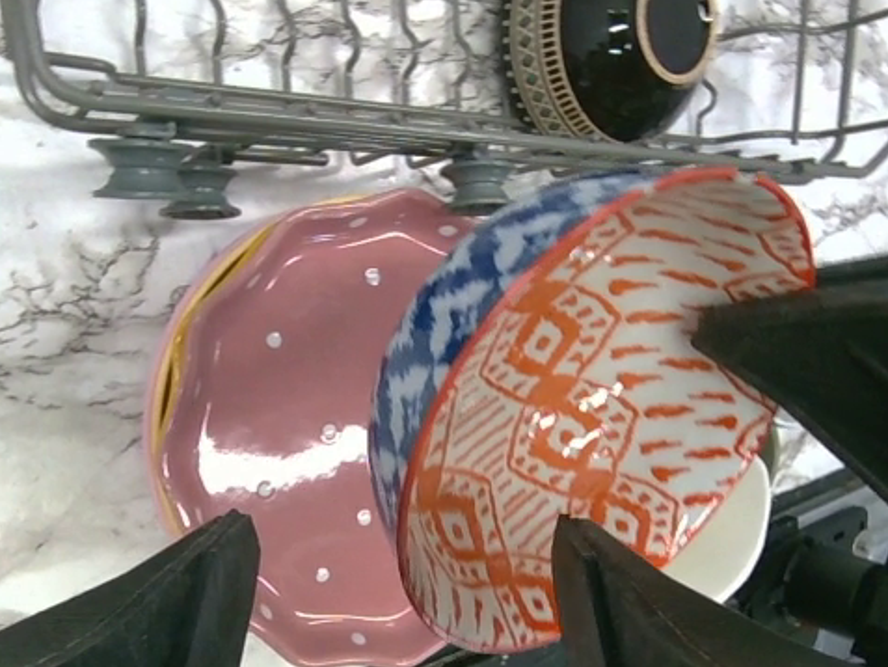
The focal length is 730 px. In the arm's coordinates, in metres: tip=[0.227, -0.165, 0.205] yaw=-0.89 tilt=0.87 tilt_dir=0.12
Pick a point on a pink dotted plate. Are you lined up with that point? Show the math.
Pink dotted plate: pixel (267, 427)
Going straight down, the gripper lands at: (210, 437)
Offset right in the picture ≈ 0.023 m
Offset up in the picture ≈ 0.002 m
Picture right, in the arm's axes = (cos(yaw), sin(yaw)) = (cos(-0.89), sin(-0.89)) = (0.629, -0.777)
Picture up, in the arm's axes = (-sin(yaw), cos(yaw)) = (0.777, 0.629)
Move = offset right * picture right + offset up * picture up = 0.023 * (0.629, -0.777) + 0.002 * (0.777, 0.629) = (0.016, -0.017) m
Target = tip + move = (0.227, -0.165) + (0.016, -0.017) = (0.243, -0.182) m
Distance to move = sqrt(0.016^2 + (-0.017)^2) = 0.023 m
Lined up (within 0.02 m)? 0.023 >= 0.02, so no
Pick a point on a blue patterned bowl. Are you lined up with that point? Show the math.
Blue patterned bowl: pixel (507, 245)
Going straight down, the gripper lands at: (210, 437)
Offset right in the picture ≈ 0.007 m
Offset up in the picture ≈ 0.056 m
Picture right, in the arm's axes = (cos(yaw), sin(yaw)) = (cos(-0.89), sin(-0.89)) = (0.629, -0.777)
Picture up, in the arm's axes = (-sin(yaw), cos(yaw)) = (0.777, 0.629)
Move = offset right * picture right + offset up * picture up = 0.007 * (0.629, -0.777) + 0.056 * (0.777, 0.629) = (0.048, 0.030) m
Target = tip + move = (0.227, -0.165) + (0.048, 0.030) = (0.275, -0.135) m
Distance to move = sqrt(0.048^2 + 0.030^2) = 0.057 m
Lined up (within 0.02 m)? 0.057 >= 0.02, so no
